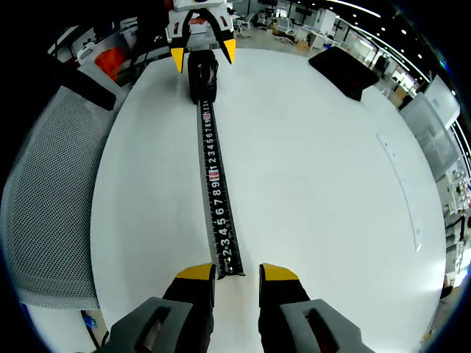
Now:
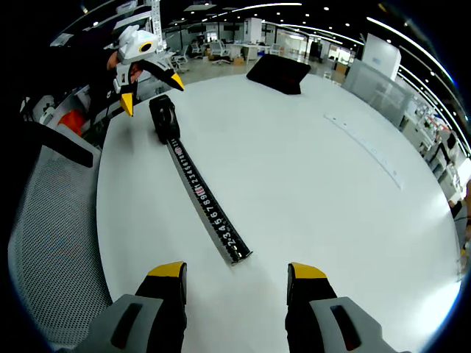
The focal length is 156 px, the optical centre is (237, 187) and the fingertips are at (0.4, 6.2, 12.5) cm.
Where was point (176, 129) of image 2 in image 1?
[212, 90]
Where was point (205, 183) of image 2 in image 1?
[223, 168]
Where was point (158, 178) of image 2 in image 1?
[175, 142]
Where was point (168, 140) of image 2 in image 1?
[200, 100]
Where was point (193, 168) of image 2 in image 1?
[215, 144]
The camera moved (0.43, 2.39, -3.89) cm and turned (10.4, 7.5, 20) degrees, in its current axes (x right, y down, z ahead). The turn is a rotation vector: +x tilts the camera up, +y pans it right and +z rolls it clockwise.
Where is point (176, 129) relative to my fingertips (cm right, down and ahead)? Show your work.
Match in image 1: (212, 90)
Lens distortion: too large to triangulate
Depth by eye ≈ 27.1 cm
Right of the camera ≈ -11.9 cm
Down from the camera ≈ -11.1 cm
From the fingertips = (right, down, depth) - fingertips = (-11.9, -11.1, 27.1) - (0.4, 6.2, 12.5) = (-12.3, -17.3, 14.6) cm
Would the fingertips close on that exact spot? no
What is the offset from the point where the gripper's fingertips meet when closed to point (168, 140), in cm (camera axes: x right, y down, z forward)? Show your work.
Match in image 1: (200, 100)
Lens distortion: too large to triangulate
Depth by eye ≈ 27.2 cm
Right of the camera ≈ -13.3 cm
Down from the camera ≈ -9.1 cm
From the fingertips = (right, down, depth) - fingertips = (-13.3, -9.1, 27.2) - (0.4, 6.2, 12.5) = (-13.7, -15.3, 14.7) cm
Would the fingertips close on that exact spot? no
